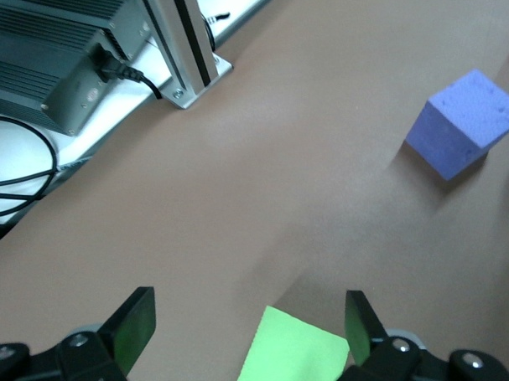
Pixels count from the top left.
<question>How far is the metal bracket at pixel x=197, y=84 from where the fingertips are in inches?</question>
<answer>Estimated at 11 inches.</answer>
